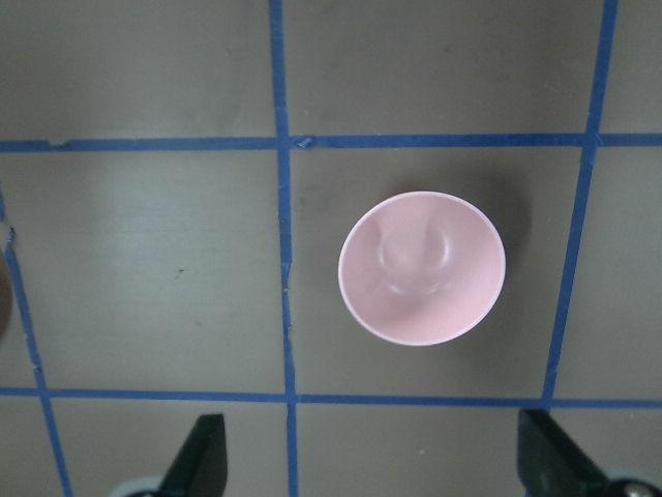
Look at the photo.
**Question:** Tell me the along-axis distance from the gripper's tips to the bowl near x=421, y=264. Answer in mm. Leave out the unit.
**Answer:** 239

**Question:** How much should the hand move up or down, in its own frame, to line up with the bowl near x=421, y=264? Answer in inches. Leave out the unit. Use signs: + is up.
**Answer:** 0.8

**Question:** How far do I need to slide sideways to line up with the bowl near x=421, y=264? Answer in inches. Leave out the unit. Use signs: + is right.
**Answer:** 2.3

